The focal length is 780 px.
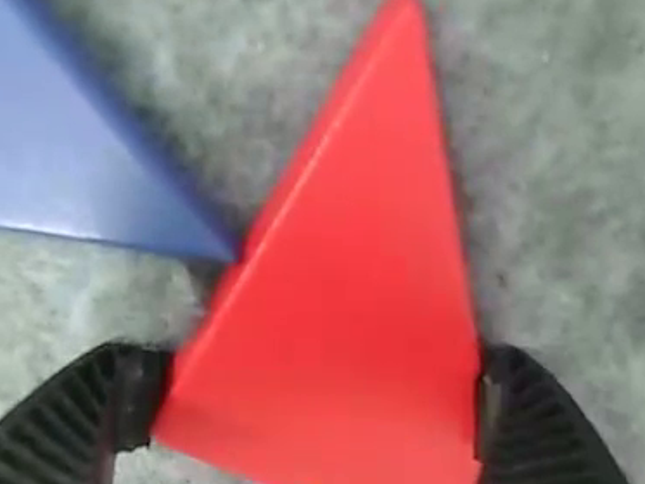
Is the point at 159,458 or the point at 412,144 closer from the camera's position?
the point at 412,144

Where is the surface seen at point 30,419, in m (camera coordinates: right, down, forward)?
(-0.036, 0.022, 0.095)

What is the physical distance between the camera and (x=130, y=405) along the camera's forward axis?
10.5 centimetres

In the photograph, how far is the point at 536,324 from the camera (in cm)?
11.9

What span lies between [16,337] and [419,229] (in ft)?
0.20

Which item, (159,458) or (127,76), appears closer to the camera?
(127,76)

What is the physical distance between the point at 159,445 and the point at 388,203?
56 millimetres

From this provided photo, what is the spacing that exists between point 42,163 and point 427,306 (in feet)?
0.18

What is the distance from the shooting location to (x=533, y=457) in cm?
9.7

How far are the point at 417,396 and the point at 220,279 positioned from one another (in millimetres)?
33

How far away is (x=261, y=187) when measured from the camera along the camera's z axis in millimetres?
109

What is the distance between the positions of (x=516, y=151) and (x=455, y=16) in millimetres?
20

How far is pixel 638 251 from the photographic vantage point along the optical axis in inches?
4.53

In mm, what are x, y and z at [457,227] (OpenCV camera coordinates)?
(18, -2, 105)

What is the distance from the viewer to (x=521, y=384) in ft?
0.36

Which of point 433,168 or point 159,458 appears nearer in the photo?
point 433,168

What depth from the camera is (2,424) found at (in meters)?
0.09

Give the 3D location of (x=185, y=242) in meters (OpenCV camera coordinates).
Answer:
(-0.018, 0.000, 0.101)

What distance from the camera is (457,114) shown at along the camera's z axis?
4.20 inches

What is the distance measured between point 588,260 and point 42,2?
83 millimetres

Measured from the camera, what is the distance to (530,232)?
11.3 centimetres
